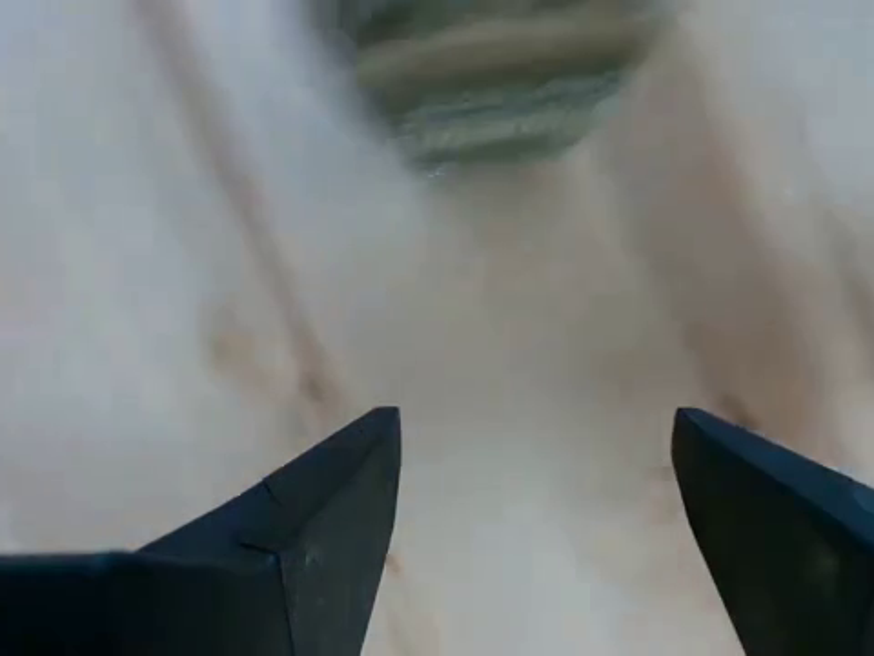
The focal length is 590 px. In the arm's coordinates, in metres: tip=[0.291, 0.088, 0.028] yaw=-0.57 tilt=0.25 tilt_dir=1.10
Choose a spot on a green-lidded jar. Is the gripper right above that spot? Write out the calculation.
Green-lidded jar: at (487, 73)
Going straight down, the gripper lands at: (529, 385)
Error right in the image ~ -0.010 m
Error up in the image ~ 0.075 m
Image right, in the arm's axes = (cos(yaw), sin(yaw)) = (cos(-0.57), sin(-0.57)) = (0.842, -0.540)
Image up, in the arm's axes = (-sin(yaw), cos(yaw)) = (0.540, 0.842)
Move = error right * image right + error up * image up = -0.010 * (0.842, -0.540) + 0.075 * (0.540, 0.842) = (0.032, 0.069) m
Goal = tip + move = (0.291, 0.088) + (0.032, 0.069) = (0.323, 0.157) m
Distance to move = sqrt(0.032**2 + 0.069**2) = 0.076 m
Lined up (within 0.02 m)? 0.076 >= 0.02, so no
